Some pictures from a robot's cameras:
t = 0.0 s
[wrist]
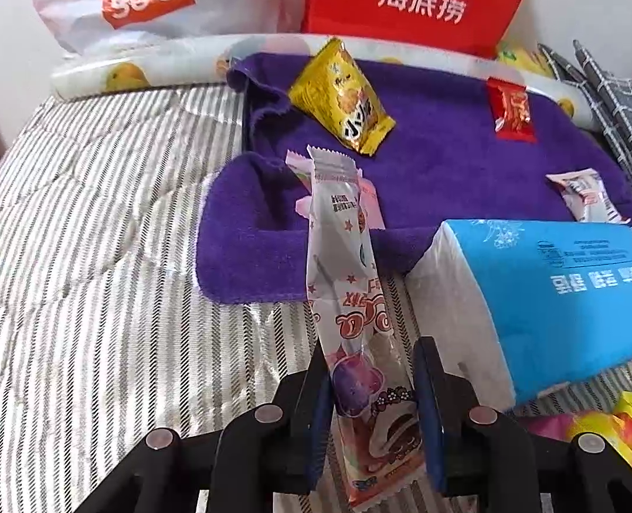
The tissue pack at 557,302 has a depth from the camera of 12.5 centimeters.
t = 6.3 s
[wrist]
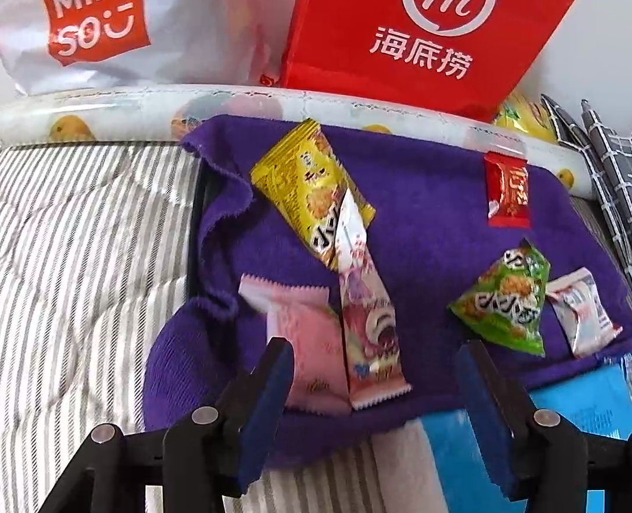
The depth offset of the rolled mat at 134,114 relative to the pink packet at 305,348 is 6.6 centimeters.
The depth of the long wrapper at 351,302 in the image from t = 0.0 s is 9.8 centimeters.
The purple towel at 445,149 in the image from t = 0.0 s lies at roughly 27.4 centimeters from the camera.
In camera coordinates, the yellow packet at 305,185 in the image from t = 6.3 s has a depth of 20.6 centimeters.
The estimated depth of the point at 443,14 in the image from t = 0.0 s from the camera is 30.5 centimeters.
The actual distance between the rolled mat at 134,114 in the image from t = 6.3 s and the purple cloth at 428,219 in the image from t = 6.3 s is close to 23.9 centimeters.
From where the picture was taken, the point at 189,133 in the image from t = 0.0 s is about 25.7 centimeters away.
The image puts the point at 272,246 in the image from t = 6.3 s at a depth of 22.2 centimeters.
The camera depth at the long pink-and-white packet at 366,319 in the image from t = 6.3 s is 17.5 centimeters.
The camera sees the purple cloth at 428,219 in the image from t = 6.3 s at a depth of 27.0 centimeters.
